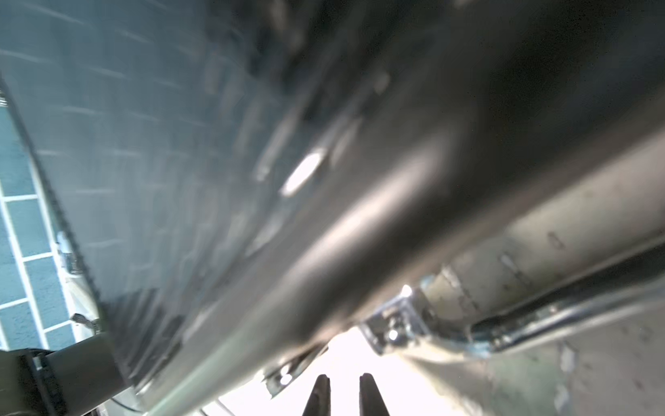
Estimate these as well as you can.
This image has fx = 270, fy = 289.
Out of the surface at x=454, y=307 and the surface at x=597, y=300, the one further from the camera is the surface at x=454, y=307.
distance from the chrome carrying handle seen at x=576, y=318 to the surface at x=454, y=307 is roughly 3 cm
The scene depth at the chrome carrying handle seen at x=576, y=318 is 7 cm.
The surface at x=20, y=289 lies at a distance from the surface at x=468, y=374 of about 63 cm.
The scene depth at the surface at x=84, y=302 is 40 cm.
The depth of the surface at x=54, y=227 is 44 cm.
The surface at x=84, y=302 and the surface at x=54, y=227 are 13 cm apart.
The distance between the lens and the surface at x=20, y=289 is 42 cm.
